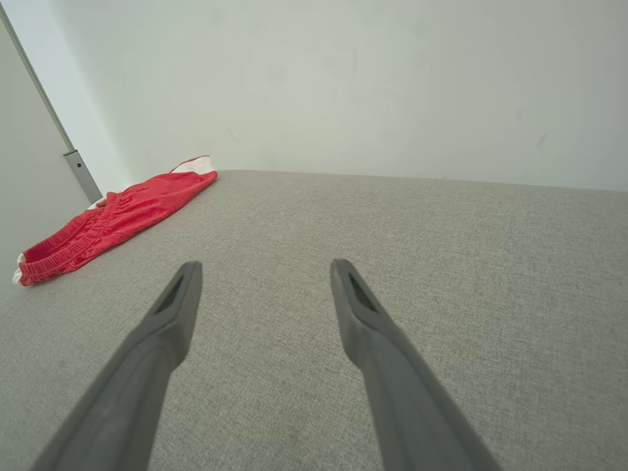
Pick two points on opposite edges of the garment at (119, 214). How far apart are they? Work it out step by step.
True span ~ 31.7 cm
Edge pixels: (14, 276), (211, 162)
Span in pixels = sqrt((211 - 14)**2 + (276 - 162)**2) = 228 px
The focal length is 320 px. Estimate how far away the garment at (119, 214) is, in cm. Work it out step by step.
Distance = focal length * true span / span in pixels = 320 * 31.7 / 228 = 44.5 cm
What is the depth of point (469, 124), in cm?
46.5
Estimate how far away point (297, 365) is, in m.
0.198
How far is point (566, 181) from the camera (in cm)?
43.2
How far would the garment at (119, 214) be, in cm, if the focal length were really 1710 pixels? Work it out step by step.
Distance = focal length * true span / span in pixels = 1710 * 31.7 / 228 = 237.8 cm
